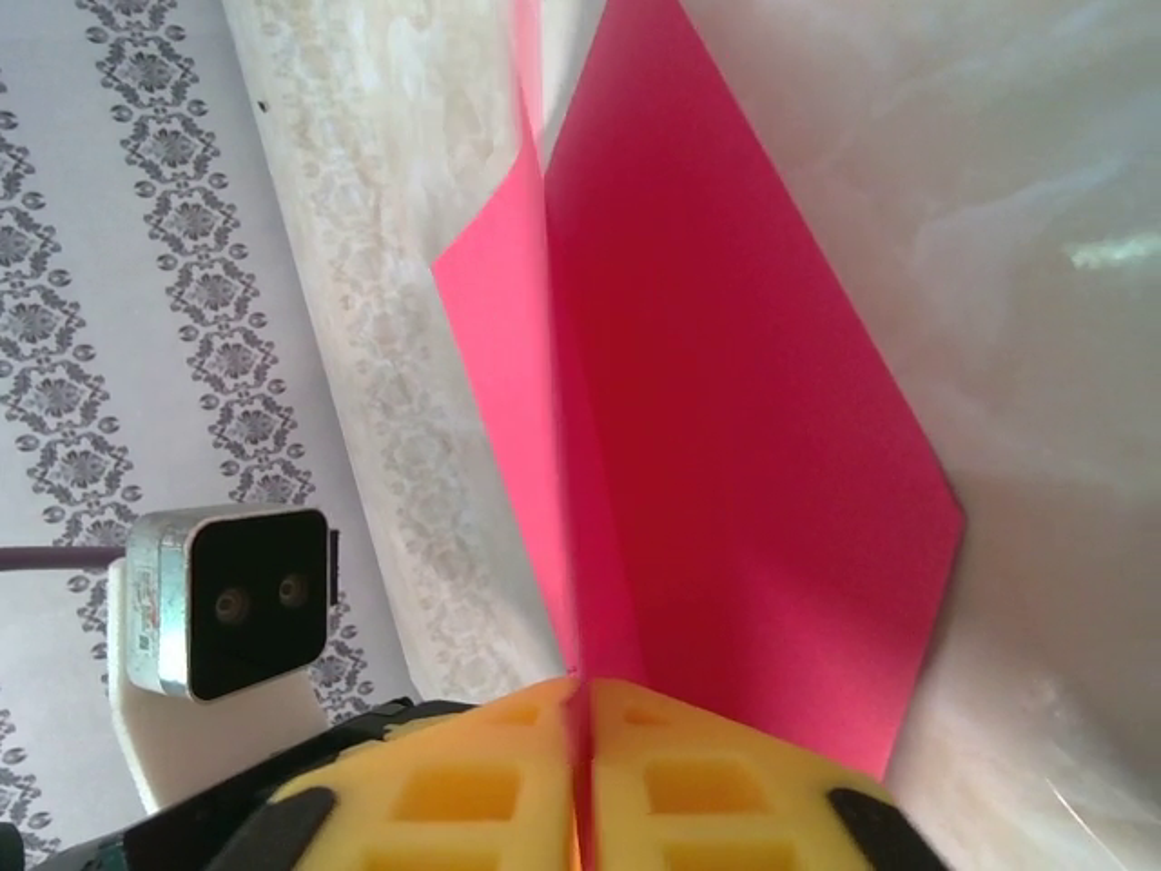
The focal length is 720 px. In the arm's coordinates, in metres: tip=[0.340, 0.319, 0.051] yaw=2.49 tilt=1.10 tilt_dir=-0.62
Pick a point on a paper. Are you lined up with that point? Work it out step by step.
Paper: at (726, 400)
Spot straight below the gripper: (811, 618)
Offset right in the image: about -0.023 m
Offset up in the image: about 0.027 m
Image right, in the arm's axes = (cos(yaw), sin(yaw)) = (cos(2.49), sin(2.49)) = (-0.795, 0.606)
Image up, in the arm's axes = (-sin(yaw), cos(yaw)) = (-0.606, -0.795)
Move = offset right * image right + offset up * image up = -0.023 * (-0.795, 0.606) + 0.027 * (-0.606, -0.795) = (0.002, -0.035) m
Target = tip + move = (0.340, 0.319) + (0.002, -0.035) = (0.342, 0.284) m
Length of the move = sqrt(0.002^2 + (-0.035)^2) = 0.035 m
Lined up (within 0.02 m)? 0.035 >= 0.02, so no
